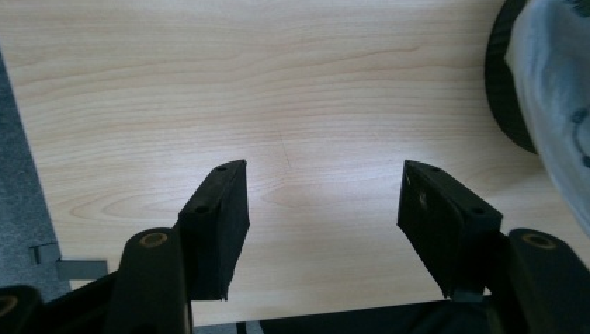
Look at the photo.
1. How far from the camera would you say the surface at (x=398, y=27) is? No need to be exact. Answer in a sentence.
The surface at (x=398, y=27) sits 26 centimeters from the camera.
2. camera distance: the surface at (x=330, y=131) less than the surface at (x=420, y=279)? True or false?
True
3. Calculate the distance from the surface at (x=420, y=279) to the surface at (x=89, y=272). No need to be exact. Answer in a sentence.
In the real scene, the surface at (x=420, y=279) and the surface at (x=89, y=272) are separated by 34 centimeters, point to point.
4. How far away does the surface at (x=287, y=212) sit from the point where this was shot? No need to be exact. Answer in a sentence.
Measured from the camera, the surface at (x=287, y=212) is 30 centimeters away.
